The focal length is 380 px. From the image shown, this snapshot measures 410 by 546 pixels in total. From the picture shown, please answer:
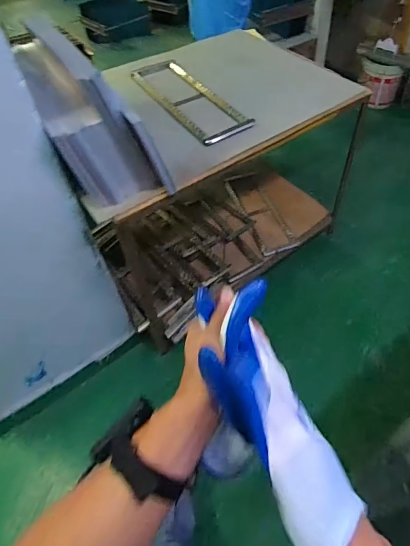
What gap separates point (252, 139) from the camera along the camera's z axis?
4.810 feet

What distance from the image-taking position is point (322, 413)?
155.0cm

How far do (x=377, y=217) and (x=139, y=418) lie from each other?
193.0cm

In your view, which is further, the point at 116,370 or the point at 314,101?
the point at 116,370

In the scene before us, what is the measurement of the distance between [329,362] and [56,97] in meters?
1.350

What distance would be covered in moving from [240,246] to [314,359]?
1.856ft

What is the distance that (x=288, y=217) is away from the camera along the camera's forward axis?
178.5 centimetres

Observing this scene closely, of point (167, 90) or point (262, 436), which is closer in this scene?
point (262, 436)

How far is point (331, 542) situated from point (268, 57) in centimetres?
147.2

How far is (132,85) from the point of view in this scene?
4.321ft

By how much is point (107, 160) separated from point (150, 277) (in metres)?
0.728

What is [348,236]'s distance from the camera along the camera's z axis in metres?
1.895

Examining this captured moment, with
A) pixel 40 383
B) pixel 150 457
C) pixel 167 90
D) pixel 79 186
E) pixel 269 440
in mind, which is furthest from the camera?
pixel 40 383

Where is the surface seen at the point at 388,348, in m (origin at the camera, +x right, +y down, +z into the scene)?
(0.734, 0.278, 1.520)

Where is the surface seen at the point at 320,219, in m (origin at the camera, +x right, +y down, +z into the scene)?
(0.557, -0.270, 1.750)

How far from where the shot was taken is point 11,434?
4.993ft

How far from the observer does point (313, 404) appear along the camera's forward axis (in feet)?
5.127

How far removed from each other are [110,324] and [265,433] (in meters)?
1.266

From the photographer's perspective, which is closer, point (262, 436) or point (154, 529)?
point (262, 436)

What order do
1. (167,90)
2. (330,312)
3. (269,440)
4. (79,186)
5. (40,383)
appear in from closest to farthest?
(269,440) < (79,186) < (167,90) < (40,383) < (330,312)

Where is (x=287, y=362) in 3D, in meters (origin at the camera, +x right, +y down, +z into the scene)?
(0.346, 0.336, 1.613)

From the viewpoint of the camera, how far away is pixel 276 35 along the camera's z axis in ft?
6.343

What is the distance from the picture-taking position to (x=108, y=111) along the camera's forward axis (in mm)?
767
